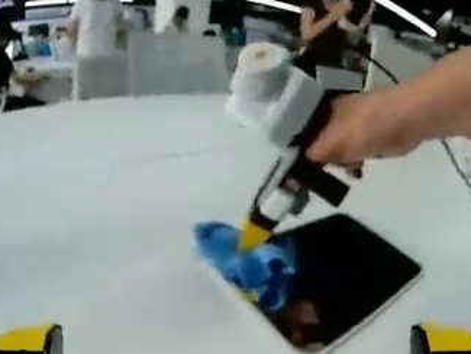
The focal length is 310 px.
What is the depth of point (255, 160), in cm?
61.3
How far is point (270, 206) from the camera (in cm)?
27.3
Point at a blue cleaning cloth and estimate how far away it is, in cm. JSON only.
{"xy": [261, 272], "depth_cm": 28.9}
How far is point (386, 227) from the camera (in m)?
0.43
